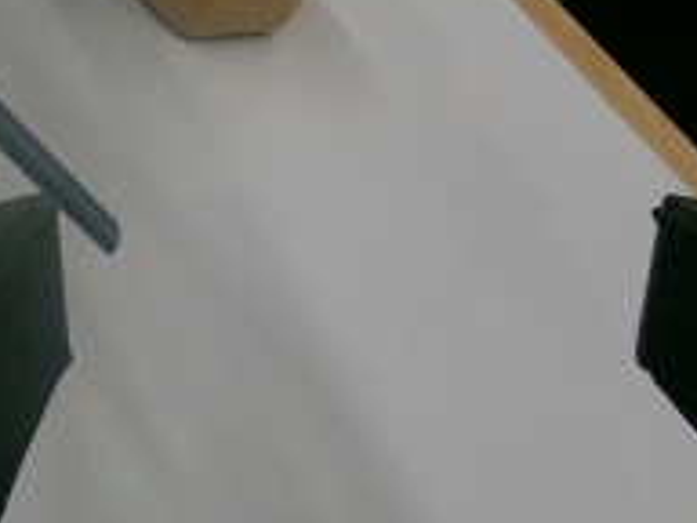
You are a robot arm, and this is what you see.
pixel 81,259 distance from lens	20.9 cm.
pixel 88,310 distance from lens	20.1 cm.
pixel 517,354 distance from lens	27.5 cm.
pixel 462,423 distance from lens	24.5 cm.
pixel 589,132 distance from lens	39.5 cm.
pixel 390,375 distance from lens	24.0 cm.
